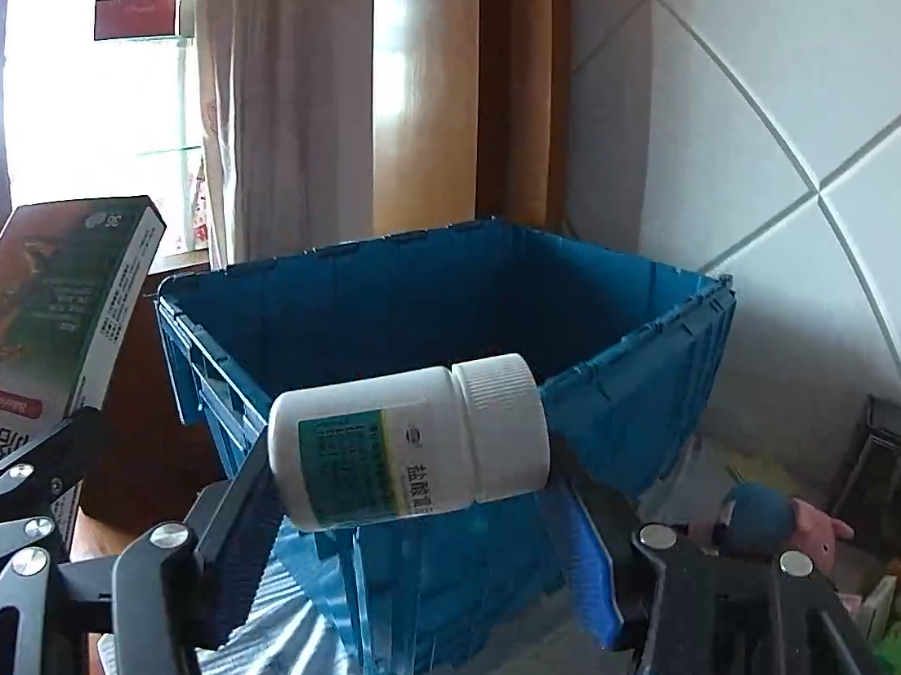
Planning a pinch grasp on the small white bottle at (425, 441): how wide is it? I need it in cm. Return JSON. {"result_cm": 3}
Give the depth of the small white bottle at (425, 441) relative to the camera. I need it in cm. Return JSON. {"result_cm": 10}
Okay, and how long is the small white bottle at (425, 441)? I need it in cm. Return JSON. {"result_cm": 6}
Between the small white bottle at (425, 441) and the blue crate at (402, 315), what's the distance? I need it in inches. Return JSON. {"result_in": 24}
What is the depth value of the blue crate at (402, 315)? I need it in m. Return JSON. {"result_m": 0.71}
